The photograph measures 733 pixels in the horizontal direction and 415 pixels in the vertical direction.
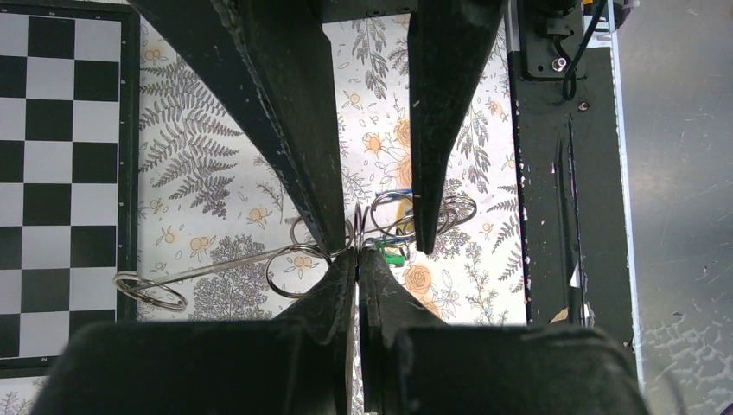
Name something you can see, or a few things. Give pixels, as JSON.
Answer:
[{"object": "keyring", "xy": [359, 223]}]

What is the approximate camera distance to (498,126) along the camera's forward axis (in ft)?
1.288

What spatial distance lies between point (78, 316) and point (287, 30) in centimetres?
33.8

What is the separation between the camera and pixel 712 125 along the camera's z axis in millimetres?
431

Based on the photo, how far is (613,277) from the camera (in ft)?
1.318

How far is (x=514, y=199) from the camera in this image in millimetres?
392

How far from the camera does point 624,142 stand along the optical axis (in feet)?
1.351

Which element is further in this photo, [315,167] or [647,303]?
[647,303]

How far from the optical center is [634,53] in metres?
0.420

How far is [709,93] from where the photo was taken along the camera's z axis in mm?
432

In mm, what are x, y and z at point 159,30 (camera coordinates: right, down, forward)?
(-41, -36, 73)

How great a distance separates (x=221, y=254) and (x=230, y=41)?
30.3 cm

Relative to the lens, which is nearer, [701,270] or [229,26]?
[229,26]

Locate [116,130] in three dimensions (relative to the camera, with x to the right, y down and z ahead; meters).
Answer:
(-0.218, -0.070, 0.318)

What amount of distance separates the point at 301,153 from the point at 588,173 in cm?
40.0

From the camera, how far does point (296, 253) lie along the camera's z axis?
1.169ft

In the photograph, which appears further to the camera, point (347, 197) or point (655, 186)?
point (655, 186)

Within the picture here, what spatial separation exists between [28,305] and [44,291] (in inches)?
0.62
